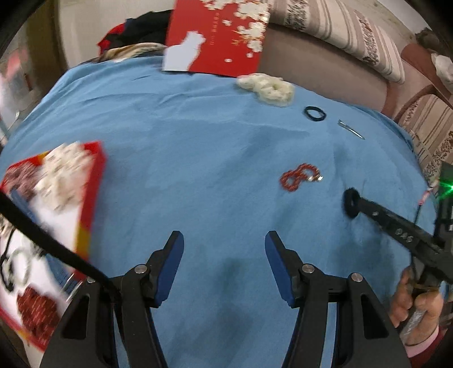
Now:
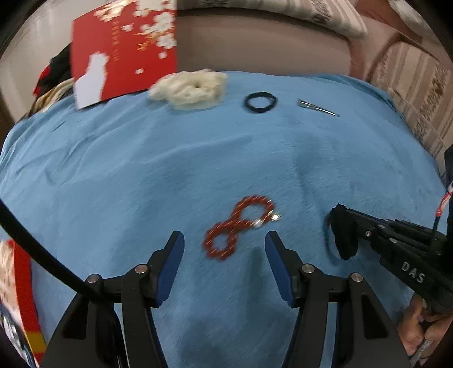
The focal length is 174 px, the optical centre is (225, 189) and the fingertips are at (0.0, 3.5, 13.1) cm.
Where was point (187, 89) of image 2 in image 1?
[270, 88]
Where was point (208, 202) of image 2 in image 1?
[284, 159]
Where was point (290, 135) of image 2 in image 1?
[332, 140]
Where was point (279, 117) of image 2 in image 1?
[326, 127]
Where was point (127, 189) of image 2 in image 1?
[235, 135]
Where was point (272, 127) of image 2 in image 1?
[321, 132]
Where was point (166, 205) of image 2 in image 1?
[260, 152]
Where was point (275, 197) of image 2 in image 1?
[320, 169]
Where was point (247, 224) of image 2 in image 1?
[305, 177]
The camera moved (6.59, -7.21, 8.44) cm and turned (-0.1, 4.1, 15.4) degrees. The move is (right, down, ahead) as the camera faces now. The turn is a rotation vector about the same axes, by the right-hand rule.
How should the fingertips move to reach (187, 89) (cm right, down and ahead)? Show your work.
Match in image 1: (270, 88)
Lens distortion: too large to triangulate
Depth ≈ 21.8 cm
Right of the camera ≈ -5.4 cm
Down from the camera ≈ -14.5 cm
From the fingertips = (right, down, depth) − fingertips = (-5.4, -14.5, 21.8) − (0.0, 3.5, 13.1) = (-5.4, -18.0, 8.7) cm
Between the fingers? no
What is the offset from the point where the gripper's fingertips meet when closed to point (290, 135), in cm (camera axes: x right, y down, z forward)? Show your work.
Match in image 1: (332, 140)
Lens distortion: too large to triangulate
Depth ≈ 19.9 cm
Right of the camera ≈ 8.2 cm
Down from the camera ≈ -6.7 cm
From the fingertips = (right, down, depth) − fingertips = (8.2, -6.7, 19.9) − (0.0, 3.5, 13.1) = (8.2, -10.2, 6.8) cm
Between the fingers? no
